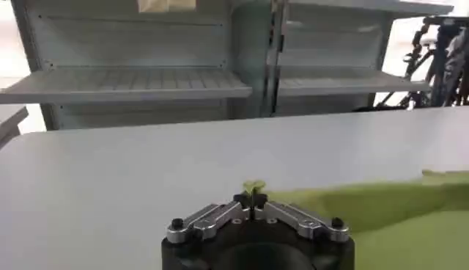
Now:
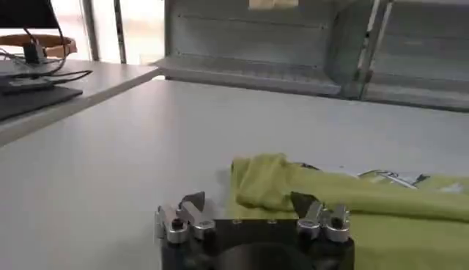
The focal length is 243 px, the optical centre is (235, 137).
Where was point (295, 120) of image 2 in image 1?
[238, 168]
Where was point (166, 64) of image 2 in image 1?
[37, 88]
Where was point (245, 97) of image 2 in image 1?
[166, 140]
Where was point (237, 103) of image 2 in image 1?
[160, 156]
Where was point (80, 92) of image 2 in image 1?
out of view
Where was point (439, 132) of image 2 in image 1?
[365, 144]
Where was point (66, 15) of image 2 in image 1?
out of view
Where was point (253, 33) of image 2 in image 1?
[146, 35]
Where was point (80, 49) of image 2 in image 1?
out of view
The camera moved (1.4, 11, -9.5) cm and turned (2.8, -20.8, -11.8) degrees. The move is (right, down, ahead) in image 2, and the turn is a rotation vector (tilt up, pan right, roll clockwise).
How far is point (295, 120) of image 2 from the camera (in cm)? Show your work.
Match in image 1: (238, 168)
Lens distortion: small
With the camera's turn undone = (238, 168) rotated by (-2.8, 20.8, 11.8) degrees = (322, 192)
Shift in y = 192 - 120 = 72 px
Pixels from centre = 192 - 137 = 55 px
Depth = (focal length * move down - pixels from centre * move ahead) / shift = (243 * 11 - 55 * (-9.5)) / 72 = (2673 - (-522.5)) / 72 = 3195.5 / 72 = 44.4 cm
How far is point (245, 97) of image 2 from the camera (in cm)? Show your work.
Match in image 1: (166, 140)
Lens distortion: small
With the camera's turn undone = (166, 140) rotated by (-2.8, 20.8, 11.8) degrees = (255, 147)
Shift in y = 147 - 97 = 50 px
Pixels from centre = 147 - 137 = 10 px
Depth = (focal length * move down - pixels from centre * move ahead) / shift = (243 * 11 - 10 * (-9.5)) / 50 = (2673 - (-95)) / 50 = 2768 / 50 = 55.4 cm
